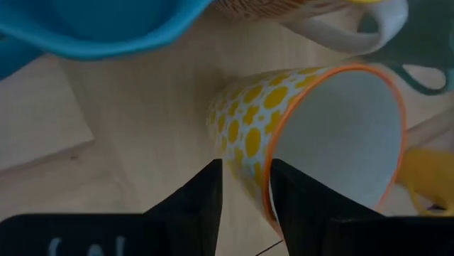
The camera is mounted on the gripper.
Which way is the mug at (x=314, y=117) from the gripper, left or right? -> right
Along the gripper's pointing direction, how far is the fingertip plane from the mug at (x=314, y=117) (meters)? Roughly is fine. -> 0.04
